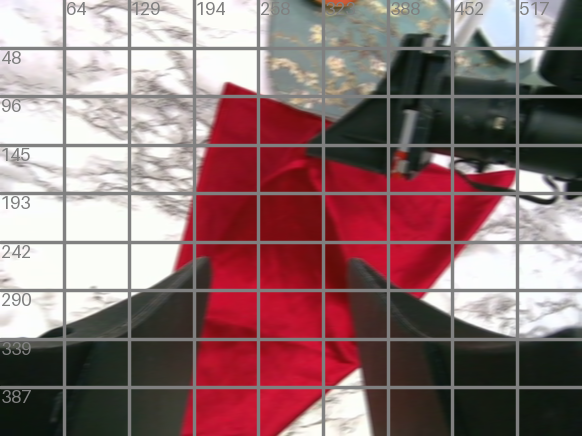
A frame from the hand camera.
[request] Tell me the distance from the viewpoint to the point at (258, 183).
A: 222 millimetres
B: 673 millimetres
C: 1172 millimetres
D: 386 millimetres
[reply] D
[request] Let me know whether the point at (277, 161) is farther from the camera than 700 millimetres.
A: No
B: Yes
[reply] A
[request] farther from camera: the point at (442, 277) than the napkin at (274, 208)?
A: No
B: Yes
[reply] B
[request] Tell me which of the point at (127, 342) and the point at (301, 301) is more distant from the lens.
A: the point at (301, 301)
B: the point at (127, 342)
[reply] A
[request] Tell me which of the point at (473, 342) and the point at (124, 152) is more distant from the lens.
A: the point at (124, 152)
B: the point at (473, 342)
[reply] A
